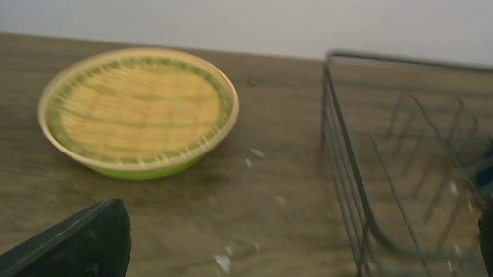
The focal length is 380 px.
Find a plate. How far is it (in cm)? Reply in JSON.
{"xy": [137, 106], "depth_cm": 42.3}
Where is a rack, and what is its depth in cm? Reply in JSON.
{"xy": [376, 167], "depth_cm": 45.0}
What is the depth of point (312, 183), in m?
0.411
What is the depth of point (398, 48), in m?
0.665
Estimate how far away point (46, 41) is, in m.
0.562
